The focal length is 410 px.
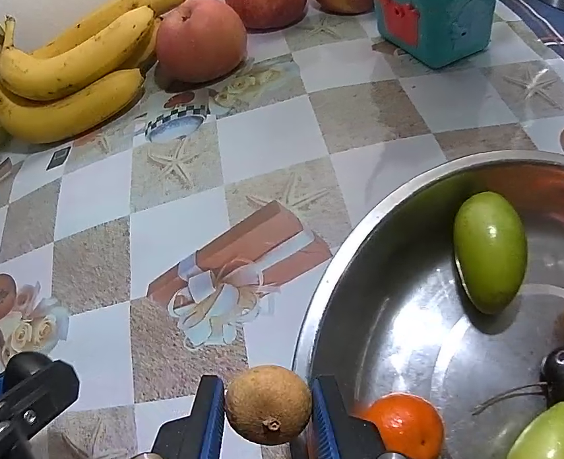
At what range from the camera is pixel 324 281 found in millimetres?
170

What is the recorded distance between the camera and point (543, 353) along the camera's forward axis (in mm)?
161

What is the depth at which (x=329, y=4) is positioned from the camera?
12.77 inches

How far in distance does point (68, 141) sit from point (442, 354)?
34.0 cm

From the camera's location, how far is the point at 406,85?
26.5 cm

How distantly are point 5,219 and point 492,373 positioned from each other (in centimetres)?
36.9

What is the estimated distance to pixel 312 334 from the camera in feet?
0.522

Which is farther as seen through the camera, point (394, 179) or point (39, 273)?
point (39, 273)

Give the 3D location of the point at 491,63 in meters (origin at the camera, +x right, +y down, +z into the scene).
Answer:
(0.161, -0.133, 0.265)

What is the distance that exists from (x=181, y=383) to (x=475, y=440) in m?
0.148

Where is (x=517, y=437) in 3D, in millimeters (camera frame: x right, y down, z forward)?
(110, 90, 144)

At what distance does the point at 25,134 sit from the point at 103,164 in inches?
4.36

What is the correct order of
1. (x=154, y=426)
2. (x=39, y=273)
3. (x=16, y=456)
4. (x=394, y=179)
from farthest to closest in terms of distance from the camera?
(x=39, y=273)
(x=394, y=179)
(x=154, y=426)
(x=16, y=456)

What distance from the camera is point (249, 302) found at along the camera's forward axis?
0.207m

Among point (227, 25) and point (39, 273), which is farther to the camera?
point (227, 25)

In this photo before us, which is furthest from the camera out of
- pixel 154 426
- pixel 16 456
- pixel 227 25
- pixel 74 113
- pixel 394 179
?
pixel 74 113

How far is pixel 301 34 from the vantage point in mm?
326

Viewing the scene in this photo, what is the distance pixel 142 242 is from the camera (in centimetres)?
24.2

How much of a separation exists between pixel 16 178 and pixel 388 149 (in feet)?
1.043

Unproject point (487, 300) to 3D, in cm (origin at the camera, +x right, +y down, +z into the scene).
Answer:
(9.2, 2.9, 16.2)

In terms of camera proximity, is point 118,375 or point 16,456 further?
point 118,375

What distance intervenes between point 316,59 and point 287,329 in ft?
0.692

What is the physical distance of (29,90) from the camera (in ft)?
0.957
